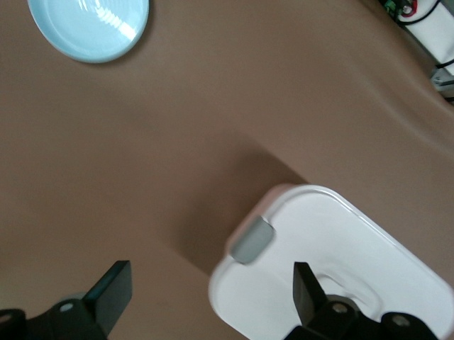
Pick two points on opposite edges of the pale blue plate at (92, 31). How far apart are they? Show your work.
Physical size ≈ 16.0 cm
Edge pixels: (41, 31), (142, 31)
Size in the image = 142 - 41 = 101 px
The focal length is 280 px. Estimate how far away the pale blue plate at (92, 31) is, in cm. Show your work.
Distance = focal length · physical size / size in the image = 280 · 16.0 / 101 = 44.4 cm
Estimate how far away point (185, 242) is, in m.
0.517
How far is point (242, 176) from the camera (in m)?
0.500
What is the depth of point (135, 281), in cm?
52.7
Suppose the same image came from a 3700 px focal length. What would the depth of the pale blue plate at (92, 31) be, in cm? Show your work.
Distance = focal length · physical size / size in the image = 3700 · 16.0 / 101 = 586.1 cm
